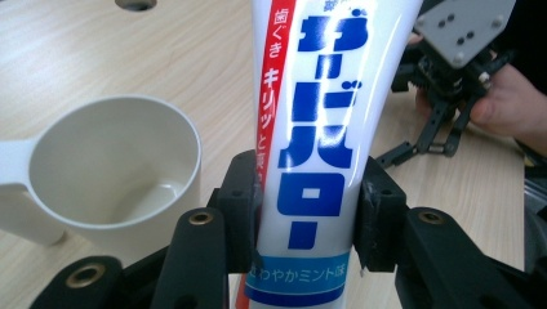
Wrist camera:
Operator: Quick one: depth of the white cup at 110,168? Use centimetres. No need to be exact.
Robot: From where the picture was taken, the white cup at 110,168 is about 18 cm away.
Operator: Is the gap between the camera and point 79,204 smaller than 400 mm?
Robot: Yes.
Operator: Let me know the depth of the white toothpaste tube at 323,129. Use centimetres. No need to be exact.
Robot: The camera sees the white toothpaste tube at 323,129 at a depth of 8 cm.
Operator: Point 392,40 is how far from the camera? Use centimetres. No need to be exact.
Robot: Relative to the camera, point 392,40 sits at a depth of 8 cm.
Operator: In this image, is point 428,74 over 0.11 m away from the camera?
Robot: Yes.
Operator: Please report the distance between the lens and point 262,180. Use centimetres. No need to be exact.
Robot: From where the picture was taken, point 262,180 is about 8 cm away.
